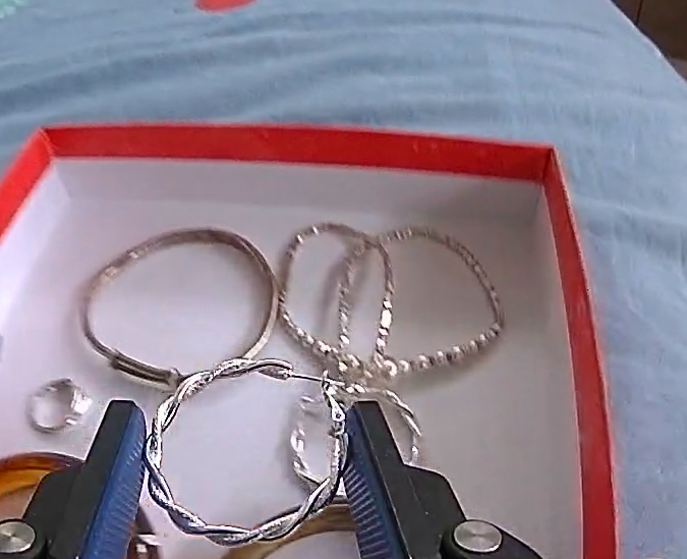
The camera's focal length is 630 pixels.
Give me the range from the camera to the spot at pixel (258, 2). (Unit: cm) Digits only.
40.6
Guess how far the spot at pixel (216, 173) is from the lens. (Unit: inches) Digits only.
9.4
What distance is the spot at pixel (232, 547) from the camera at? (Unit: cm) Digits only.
16.1
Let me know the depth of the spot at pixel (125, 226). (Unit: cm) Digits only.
24.6
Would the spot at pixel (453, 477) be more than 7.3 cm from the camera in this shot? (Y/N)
Y.
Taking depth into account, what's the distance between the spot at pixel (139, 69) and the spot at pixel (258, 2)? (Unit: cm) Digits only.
11.8
